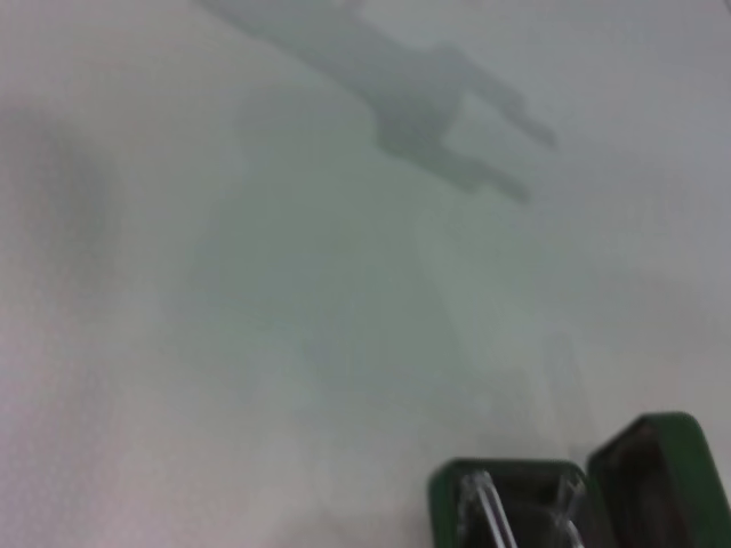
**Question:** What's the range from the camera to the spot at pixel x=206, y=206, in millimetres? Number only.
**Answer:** 288

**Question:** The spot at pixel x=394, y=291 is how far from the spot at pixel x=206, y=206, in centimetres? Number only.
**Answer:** 8.8

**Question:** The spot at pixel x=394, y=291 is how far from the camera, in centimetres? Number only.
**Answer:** 30.2

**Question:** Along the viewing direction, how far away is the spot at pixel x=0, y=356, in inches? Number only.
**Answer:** 9.1

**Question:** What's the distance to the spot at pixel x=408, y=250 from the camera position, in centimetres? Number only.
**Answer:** 31.6

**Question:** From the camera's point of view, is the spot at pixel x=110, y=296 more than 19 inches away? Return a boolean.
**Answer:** False

